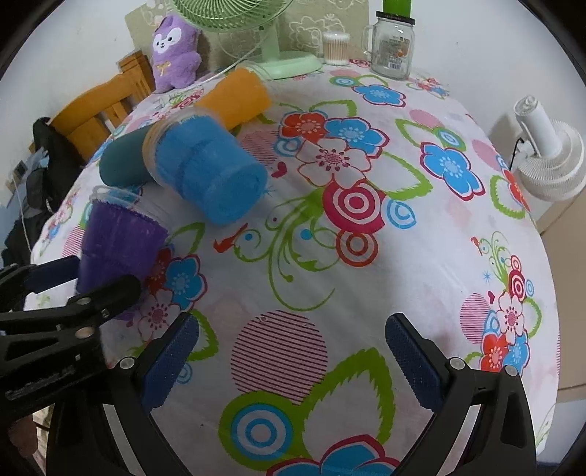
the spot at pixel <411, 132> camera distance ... 21.4 cm
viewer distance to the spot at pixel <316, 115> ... 23.9 cm
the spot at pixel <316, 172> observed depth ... 19.0 cm
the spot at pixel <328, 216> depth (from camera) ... 16.7 cm
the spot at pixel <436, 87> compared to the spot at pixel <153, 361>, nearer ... the spot at pixel <153, 361>
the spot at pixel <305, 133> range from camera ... 22.0 cm
